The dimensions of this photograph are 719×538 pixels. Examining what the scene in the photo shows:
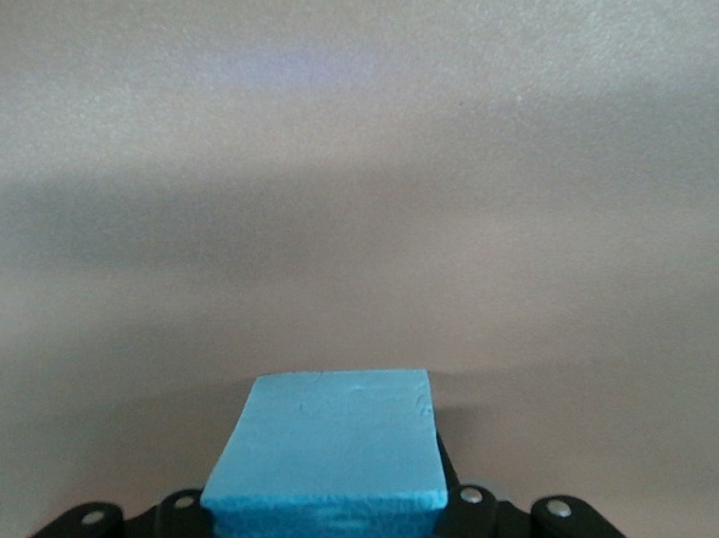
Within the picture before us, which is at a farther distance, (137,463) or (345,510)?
(137,463)

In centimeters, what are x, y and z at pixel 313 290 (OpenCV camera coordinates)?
(-1.5, 0.7, 15.3)

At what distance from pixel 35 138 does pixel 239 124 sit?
6.2 cm

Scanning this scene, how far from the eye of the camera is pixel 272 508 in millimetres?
108

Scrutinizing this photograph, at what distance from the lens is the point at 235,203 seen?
146mm

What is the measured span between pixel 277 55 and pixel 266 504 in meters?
0.116

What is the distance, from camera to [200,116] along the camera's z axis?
13.8 cm

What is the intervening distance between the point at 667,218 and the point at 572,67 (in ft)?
0.176

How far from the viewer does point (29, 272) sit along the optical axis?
0.157 meters

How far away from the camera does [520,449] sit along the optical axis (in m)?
0.167

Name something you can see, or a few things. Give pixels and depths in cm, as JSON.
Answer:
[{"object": "light blue block", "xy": [328, 459], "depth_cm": 12.1}]

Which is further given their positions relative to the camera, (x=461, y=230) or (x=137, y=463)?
(x=137, y=463)

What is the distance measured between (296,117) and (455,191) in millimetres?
51

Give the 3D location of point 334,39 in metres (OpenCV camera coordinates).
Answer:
(-0.007, -0.062, 0.129)

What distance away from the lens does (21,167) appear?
145mm

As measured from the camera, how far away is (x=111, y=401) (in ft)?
0.565

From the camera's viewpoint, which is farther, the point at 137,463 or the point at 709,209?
the point at 137,463

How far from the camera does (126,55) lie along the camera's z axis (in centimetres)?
13.3
